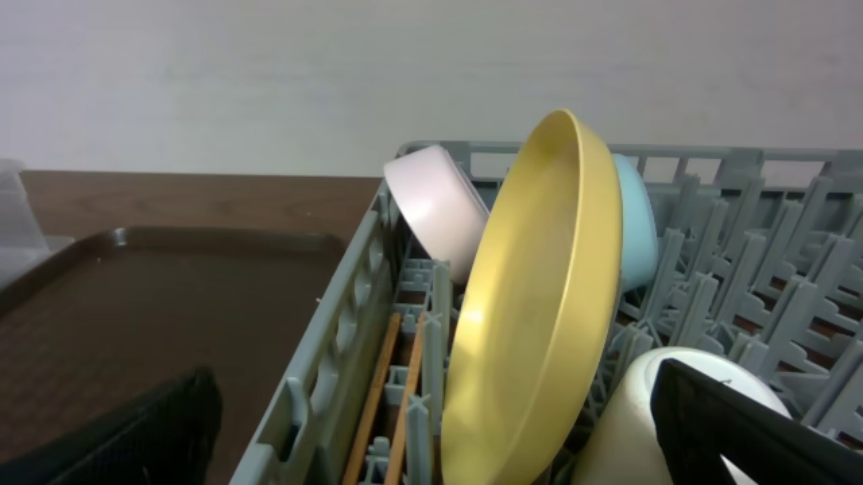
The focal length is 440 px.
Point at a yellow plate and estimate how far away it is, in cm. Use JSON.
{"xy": [541, 294], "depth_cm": 24.2}
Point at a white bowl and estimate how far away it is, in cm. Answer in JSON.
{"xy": [445, 210], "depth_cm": 31.2}
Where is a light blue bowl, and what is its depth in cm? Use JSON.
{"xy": [639, 257], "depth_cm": 29.3}
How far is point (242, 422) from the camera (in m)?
0.282
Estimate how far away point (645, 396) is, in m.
0.164
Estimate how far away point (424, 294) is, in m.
0.381
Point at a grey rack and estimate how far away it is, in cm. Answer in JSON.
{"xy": [750, 298], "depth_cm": 34.5}
